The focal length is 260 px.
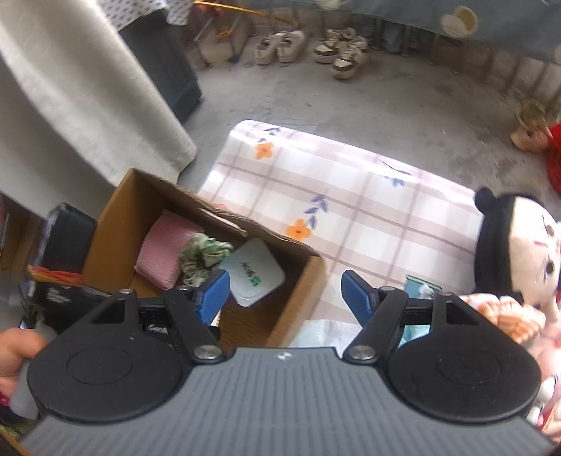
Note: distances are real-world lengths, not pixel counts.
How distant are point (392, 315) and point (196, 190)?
3.130 ft

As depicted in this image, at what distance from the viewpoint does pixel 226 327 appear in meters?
0.332

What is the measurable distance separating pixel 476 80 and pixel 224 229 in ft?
4.741

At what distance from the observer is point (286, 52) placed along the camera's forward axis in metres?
1.133

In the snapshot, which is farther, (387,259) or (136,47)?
(136,47)

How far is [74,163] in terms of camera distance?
0.564 metres

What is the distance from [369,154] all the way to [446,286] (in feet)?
0.762

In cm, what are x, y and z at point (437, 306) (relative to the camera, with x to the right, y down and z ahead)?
(5.3, 3.2, 7.5)

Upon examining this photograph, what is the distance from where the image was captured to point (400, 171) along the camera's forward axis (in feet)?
1.203

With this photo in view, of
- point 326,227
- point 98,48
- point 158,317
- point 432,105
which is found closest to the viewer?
point 158,317

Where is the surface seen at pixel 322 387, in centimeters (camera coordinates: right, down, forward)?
(0.8, 3.6, 4.5)

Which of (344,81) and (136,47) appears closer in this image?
(136,47)

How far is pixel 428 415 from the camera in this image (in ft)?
0.109

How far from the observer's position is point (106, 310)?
0.230 feet

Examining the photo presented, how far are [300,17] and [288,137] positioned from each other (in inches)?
48.81

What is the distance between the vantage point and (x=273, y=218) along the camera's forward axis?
393 mm

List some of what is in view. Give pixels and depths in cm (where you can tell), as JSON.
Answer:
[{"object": "doll", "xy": [522, 266]}, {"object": "white curtain", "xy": [70, 87]}, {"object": "sponge", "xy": [164, 252], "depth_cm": 36.1}]

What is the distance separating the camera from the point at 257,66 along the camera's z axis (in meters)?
1.210
